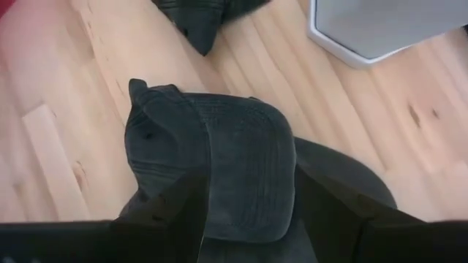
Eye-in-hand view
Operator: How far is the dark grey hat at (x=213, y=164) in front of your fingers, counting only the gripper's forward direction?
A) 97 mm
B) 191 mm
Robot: A
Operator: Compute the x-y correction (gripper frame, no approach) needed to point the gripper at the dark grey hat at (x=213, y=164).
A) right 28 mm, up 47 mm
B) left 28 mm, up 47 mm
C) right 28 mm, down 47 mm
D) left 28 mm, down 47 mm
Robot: D
